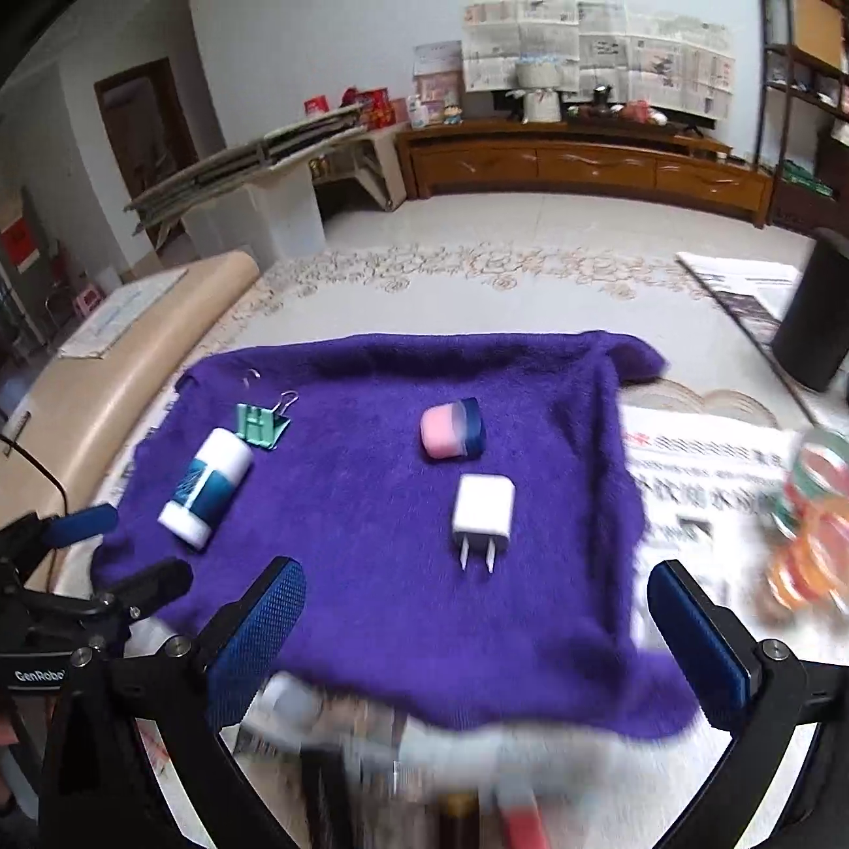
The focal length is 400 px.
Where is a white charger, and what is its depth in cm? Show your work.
Position in the image: (481, 526)
Edges: (452, 520), (510, 526)
Size in pixels = √((510 - 452)² + (526 - 520)²) = 58 px
Real size ≈ 2.6 cm
Distance from the camera = focal length · real size / size in pixels = 400 · 2.6 / 58 = 17.9 cm
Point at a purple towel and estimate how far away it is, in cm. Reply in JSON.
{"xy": [528, 640], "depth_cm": 16.3}
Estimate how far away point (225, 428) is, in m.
0.27
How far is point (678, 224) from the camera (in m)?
1.35
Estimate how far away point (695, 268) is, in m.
0.34
